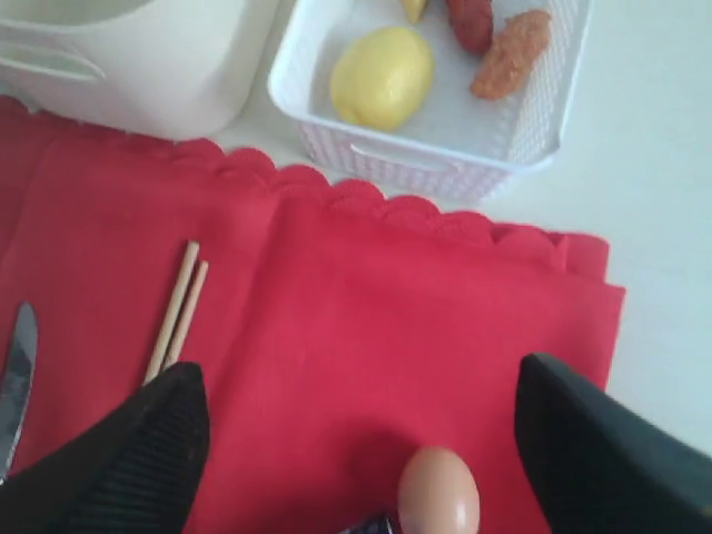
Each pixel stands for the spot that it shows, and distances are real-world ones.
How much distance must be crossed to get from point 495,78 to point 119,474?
1.037ft

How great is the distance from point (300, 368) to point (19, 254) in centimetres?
19.2

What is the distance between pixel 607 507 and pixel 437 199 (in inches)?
10.87

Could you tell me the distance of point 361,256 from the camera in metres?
0.337

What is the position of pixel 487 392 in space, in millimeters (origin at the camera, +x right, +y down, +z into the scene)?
(77, 85, 317)

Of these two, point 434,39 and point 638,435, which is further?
point 434,39

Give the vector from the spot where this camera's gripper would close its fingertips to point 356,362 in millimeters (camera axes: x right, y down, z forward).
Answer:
(0, 35, 205)

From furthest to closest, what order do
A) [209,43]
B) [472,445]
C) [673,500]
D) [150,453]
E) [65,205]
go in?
1. [65,205]
2. [472,445]
3. [209,43]
4. [150,453]
5. [673,500]

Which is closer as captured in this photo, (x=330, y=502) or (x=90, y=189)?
(x=330, y=502)

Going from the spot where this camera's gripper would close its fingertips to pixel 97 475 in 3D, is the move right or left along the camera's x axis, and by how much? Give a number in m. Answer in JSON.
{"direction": "left", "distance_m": 0.036}

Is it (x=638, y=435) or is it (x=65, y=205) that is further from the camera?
(x=65, y=205)

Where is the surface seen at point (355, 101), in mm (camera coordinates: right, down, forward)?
(1, -83, 315)

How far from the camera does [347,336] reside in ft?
1.076

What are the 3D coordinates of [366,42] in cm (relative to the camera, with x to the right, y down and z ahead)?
(0.7, -11.7, 31.9)

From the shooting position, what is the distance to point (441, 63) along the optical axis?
36.8 centimetres

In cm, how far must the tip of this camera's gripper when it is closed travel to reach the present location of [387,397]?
20.8

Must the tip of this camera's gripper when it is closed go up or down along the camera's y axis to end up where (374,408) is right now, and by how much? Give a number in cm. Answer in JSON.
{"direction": "down", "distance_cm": 6.1}

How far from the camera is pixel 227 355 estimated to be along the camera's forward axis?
329 mm

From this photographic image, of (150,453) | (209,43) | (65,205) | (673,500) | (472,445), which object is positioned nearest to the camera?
(673,500)

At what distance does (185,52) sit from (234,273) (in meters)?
0.133

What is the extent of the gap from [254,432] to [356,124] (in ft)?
0.623

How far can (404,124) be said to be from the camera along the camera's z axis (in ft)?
1.174

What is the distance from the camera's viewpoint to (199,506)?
0.311 meters

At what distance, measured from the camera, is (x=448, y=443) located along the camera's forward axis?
31.3cm

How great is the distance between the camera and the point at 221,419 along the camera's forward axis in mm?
320

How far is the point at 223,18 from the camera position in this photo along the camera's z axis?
277 millimetres

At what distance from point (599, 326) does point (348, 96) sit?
196mm
